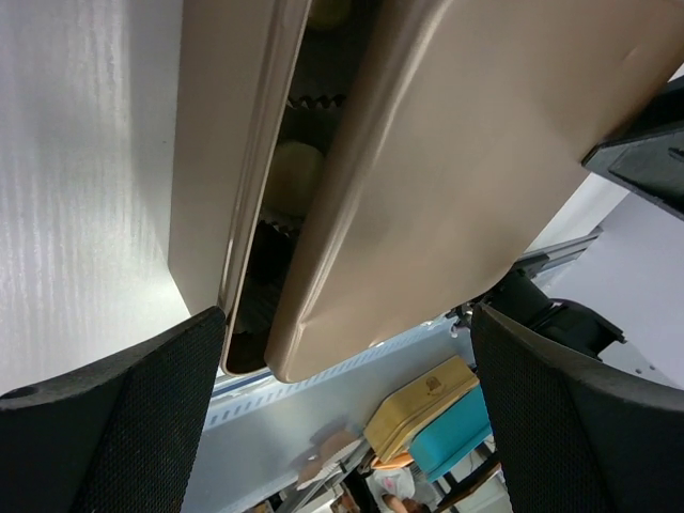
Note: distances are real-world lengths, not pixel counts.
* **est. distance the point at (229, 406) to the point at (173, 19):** 303 mm
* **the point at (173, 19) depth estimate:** 124 mm
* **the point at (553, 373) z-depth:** 89 mm
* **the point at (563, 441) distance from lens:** 85 mm
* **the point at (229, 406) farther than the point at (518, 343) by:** 241 mm
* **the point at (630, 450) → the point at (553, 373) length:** 25 mm
